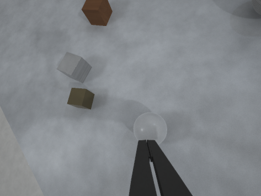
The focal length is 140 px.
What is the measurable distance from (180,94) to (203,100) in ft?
0.094

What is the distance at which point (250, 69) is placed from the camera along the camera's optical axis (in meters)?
0.174

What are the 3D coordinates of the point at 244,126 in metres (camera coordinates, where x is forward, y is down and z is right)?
(0.159, 0.033, 0.130)

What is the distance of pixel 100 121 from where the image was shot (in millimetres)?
204

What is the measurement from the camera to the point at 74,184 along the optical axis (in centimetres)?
18.6

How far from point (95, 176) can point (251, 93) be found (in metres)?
0.223

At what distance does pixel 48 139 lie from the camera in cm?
21.7

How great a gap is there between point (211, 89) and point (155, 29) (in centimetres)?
13.1

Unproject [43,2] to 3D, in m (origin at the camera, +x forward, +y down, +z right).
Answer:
(0.332, -0.238, -0.216)

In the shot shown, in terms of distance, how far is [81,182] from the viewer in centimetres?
18.5

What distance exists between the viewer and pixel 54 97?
0.782 feet

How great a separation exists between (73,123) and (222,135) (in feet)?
0.674

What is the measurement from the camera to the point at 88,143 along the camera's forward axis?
0.651ft

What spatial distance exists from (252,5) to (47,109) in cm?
34.0

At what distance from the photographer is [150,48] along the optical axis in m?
0.219

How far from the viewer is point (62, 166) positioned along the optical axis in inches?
7.80

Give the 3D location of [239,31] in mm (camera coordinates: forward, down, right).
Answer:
(192, -92, 150)
